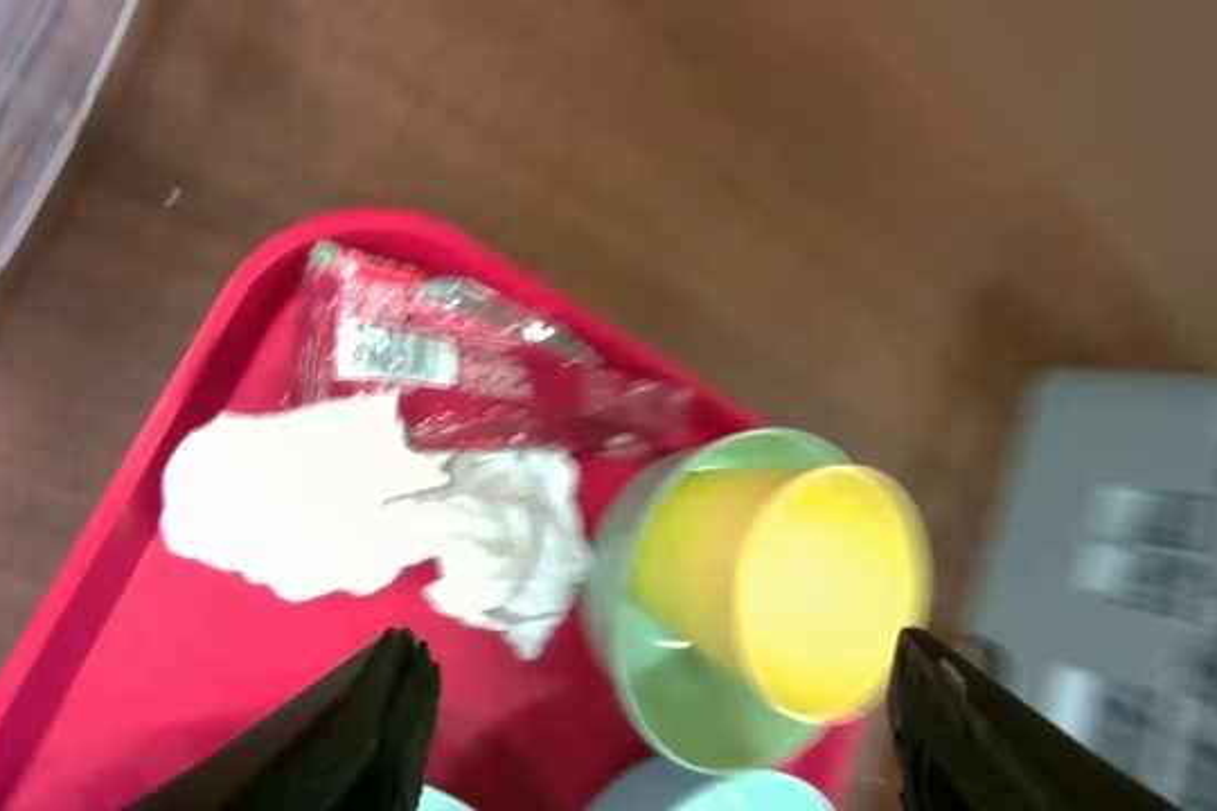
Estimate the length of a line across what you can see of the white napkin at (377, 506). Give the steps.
Physical span: about 12.5 cm
Opposite edges: (173, 457), (590, 557)
Apparent span = sqrt((590 - 173)^2 + (557 - 457)^2) = 429 px
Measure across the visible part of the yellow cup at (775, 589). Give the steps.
Physical span: about 7.0 cm
Opposite edges: (721, 664), (864, 469)
Apparent span = sqrt((864 - 721)^2 + (664 - 469)^2) = 242 px
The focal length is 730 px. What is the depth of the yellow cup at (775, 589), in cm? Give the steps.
Distance from the camera = focal length * physical span / apparent span = 730 * 7.0 / 242 = 21.1 cm
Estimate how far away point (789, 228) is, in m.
0.320
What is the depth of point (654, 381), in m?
0.264
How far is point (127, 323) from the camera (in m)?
0.194
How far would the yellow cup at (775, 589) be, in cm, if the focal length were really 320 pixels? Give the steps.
Distance from the camera = focal length * physical span / apparent span = 320 * 7.0 / 242 = 9.3 cm
